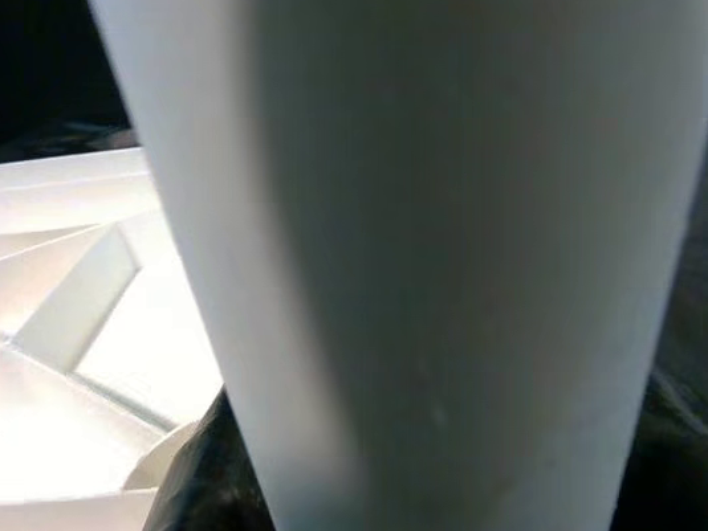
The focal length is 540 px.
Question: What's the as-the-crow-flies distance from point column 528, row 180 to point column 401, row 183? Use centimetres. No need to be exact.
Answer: I'd say 1 cm.

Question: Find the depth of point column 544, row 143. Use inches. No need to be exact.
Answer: It's 2 in away.

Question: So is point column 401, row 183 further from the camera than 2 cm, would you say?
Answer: yes

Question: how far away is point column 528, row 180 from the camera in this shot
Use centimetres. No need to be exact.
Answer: That's 5 cm.

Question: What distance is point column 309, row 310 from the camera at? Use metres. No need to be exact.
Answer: Around 0.05 m.

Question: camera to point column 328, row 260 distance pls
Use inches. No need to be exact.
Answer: 2 in.

